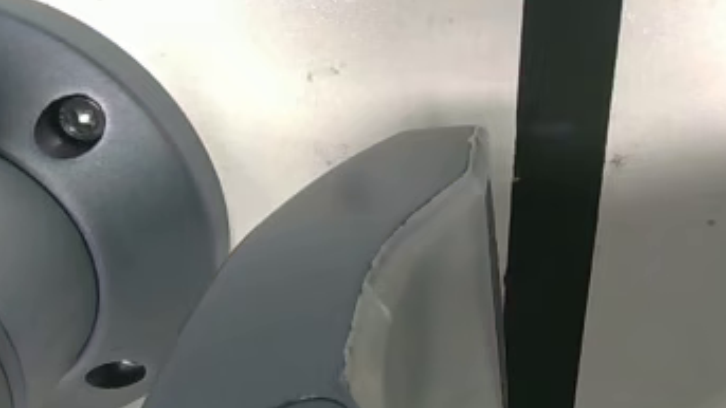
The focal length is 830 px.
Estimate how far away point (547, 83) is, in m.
0.174
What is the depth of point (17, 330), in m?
0.140
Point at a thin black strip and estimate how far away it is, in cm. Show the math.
Position in the image: (564, 159)
Opposite edges: (515, 171), (602, 181)
Apparent size = √((602 - 515)² + (181 - 171)²) = 88 px
True size ≈ 1.9 cm
Depth = focal length · true size / apparent size = 830 · 1.9 / 88 = 17.9 cm
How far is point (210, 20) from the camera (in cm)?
16.7
